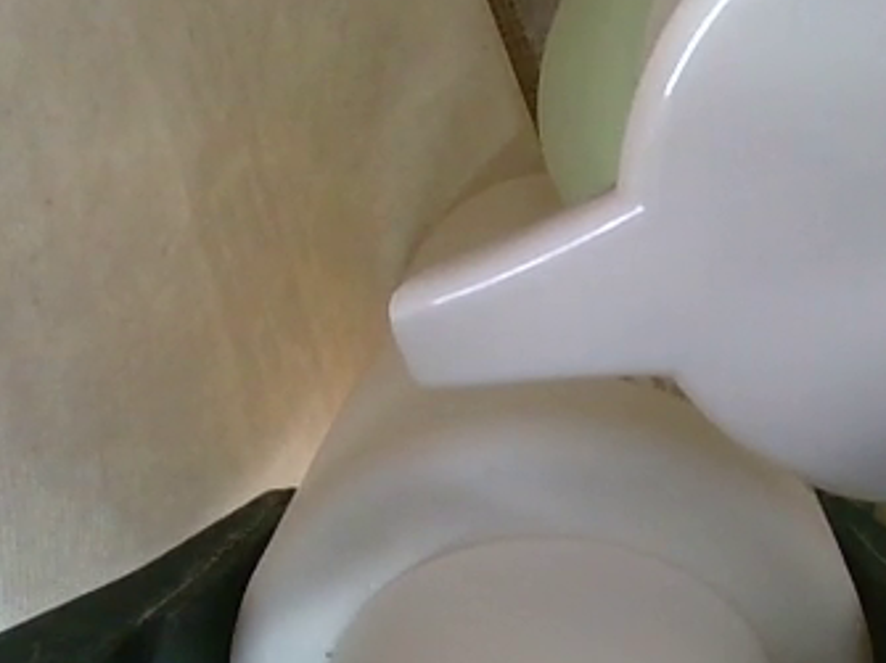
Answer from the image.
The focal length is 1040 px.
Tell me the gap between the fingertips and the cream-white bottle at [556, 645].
6.1 cm.
